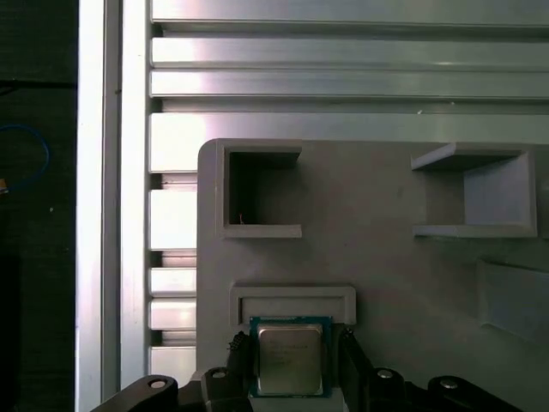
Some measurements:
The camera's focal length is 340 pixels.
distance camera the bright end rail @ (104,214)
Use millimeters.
173
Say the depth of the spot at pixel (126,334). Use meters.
0.171
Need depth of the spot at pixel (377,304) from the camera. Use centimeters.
16.9
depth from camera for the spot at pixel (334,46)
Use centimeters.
18.0
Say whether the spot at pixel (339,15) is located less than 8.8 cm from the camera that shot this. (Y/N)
N.
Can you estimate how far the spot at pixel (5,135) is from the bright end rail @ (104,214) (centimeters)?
114.0
